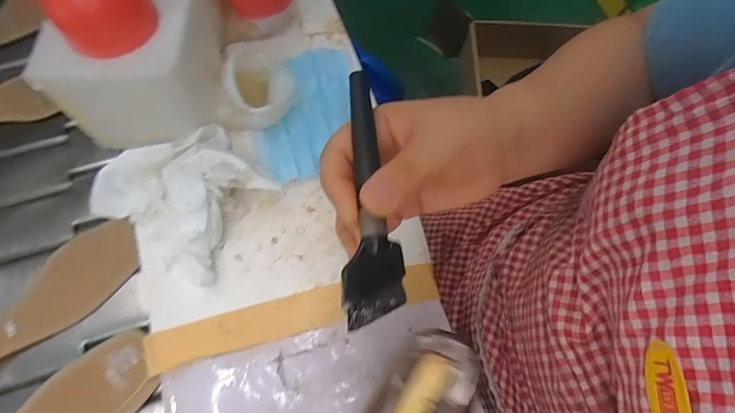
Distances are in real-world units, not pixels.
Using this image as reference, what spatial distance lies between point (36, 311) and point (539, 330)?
0.46m

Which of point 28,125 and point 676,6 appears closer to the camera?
point 676,6

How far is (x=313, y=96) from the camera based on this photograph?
1.401 feet

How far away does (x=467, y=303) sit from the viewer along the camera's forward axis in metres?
0.46

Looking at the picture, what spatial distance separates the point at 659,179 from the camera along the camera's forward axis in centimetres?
21.6

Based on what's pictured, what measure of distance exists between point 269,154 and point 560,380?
31.1 centimetres

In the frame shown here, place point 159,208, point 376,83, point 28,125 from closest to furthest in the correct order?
point 159,208 → point 28,125 → point 376,83

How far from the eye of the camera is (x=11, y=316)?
0.39 m

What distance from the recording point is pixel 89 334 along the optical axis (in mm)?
424

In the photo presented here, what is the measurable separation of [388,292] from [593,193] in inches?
6.08

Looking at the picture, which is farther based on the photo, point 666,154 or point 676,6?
point 676,6

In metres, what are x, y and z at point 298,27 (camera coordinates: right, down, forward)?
(-0.078, -0.204, 0.477)

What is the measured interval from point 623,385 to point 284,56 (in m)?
0.41

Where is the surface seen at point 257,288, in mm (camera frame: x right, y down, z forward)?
(-97, 72, 369)

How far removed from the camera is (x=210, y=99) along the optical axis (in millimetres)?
392

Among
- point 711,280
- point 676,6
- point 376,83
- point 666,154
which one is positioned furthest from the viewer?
point 376,83

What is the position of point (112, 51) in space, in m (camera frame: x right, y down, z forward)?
(-0.197, -0.120, 0.322)

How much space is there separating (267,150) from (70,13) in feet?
0.60

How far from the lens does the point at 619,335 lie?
22.9cm

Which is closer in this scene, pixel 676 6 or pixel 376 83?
pixel 676 6

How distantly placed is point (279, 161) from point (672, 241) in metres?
0.31

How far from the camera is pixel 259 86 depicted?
442mm

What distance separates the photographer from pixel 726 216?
0.19 m
